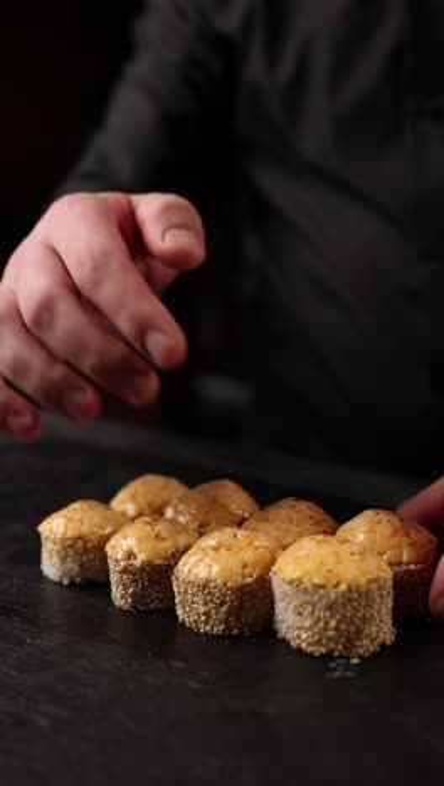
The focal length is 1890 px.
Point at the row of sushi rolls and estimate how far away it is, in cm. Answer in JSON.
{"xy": [248, 561], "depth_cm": 69.2}
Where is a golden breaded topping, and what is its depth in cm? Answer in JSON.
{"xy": [328, 563], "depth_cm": 67.3}
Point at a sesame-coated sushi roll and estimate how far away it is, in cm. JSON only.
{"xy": [333, 598], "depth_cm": 66.8}
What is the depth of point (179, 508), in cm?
75.9
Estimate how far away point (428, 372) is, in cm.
92.5
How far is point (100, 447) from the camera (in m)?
0.943
